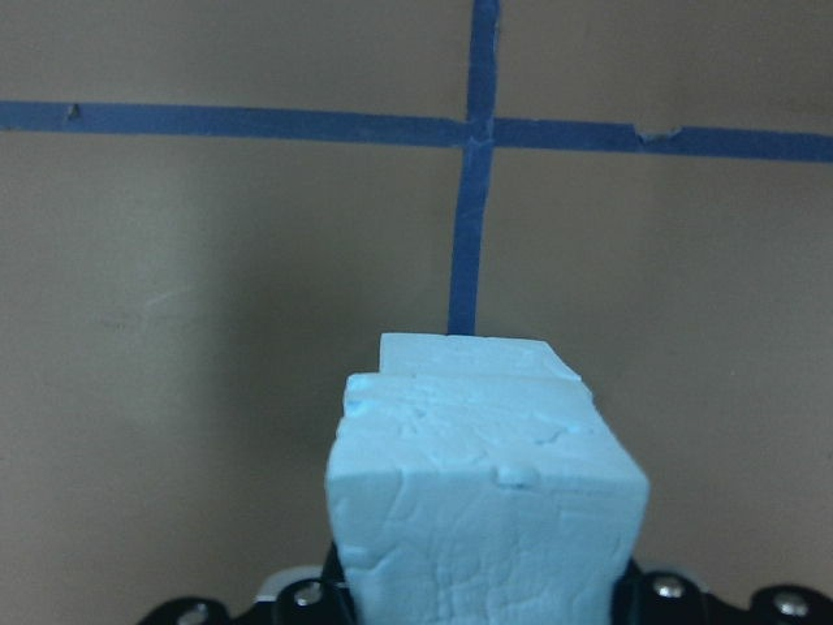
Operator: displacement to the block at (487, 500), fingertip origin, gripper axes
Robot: 0.1 centimeters to the right, 2.6 centimeters up and 4.1 centimeters back.
